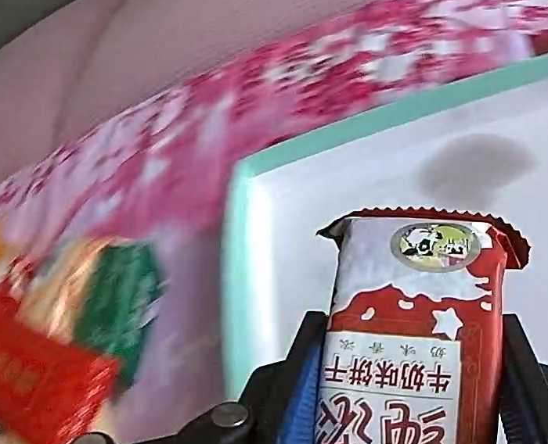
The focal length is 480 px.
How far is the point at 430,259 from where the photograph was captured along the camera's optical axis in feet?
0.34

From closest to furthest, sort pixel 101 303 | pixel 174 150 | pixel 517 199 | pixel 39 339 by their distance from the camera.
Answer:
pixel 517 199, pixel 39 339, pixel 101 303, pixel 174 150

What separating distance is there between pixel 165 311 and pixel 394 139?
15.5 centimetres

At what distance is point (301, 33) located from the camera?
0.38 meters

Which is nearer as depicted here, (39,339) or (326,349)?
(326,349)

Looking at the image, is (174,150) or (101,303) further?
(174,150)

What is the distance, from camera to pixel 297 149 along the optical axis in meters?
0.25

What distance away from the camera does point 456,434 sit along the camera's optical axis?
85 millimetres

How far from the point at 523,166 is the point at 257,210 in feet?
0.45

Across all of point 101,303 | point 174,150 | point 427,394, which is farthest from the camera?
point 174,150

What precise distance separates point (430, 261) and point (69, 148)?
420 millimetres

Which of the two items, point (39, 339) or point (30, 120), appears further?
point (30, 120)

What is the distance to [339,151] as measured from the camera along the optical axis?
0.809ft

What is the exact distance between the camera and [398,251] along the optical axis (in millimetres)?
109

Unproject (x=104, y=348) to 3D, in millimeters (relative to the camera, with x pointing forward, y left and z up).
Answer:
(234, 91, -64)

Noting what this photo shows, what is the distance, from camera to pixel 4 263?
0.949 feet

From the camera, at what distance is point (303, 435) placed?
8.7 cm

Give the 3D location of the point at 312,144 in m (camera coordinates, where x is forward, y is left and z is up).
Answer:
(0.245, -0.019, 0.040)

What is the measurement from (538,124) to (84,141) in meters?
0.39

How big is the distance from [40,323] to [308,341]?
0.21 meters

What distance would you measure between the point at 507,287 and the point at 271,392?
0.428ft

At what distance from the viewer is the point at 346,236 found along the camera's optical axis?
11.7 cm

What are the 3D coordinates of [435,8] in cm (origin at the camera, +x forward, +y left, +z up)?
(31.2, -11.1, 15.6)
